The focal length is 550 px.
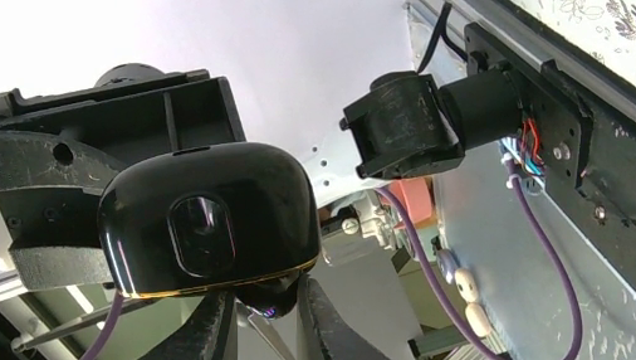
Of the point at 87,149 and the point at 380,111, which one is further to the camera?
the point at 380,111

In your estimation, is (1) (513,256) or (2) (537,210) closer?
(2) (537,210)

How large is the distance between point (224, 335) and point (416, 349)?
7.968 feet

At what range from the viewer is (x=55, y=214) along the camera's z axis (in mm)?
213

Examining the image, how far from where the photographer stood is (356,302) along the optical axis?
274.7 centimetres

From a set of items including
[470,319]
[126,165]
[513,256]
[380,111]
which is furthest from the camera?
[470,319]

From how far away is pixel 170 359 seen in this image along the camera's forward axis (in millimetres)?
83

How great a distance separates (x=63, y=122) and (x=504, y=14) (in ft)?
1.349

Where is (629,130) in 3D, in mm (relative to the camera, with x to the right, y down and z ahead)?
(203, -32, 376)

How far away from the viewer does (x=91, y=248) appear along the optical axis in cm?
20.3

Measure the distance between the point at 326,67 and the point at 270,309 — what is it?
2.233 feet

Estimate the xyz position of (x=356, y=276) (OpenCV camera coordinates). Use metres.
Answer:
(0.197, 0.513, 2.894)

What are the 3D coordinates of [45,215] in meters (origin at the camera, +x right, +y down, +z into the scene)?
(-0.111, 0.014, 0.212)

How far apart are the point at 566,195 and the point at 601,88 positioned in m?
0.115

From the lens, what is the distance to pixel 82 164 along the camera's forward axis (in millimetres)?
182

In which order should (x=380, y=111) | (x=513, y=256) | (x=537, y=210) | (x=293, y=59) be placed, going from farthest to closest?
(x=293, y=59) > (x=513, y=256) > (x=537, y=210) > (x=380, y=111)

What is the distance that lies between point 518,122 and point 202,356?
0.458m

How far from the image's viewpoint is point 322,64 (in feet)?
2.593

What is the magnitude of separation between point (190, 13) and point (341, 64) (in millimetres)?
225

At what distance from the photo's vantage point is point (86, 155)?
0.590 feet

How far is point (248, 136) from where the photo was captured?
2.726ft

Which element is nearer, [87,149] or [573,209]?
[87,149]

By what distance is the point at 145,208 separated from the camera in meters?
0.122
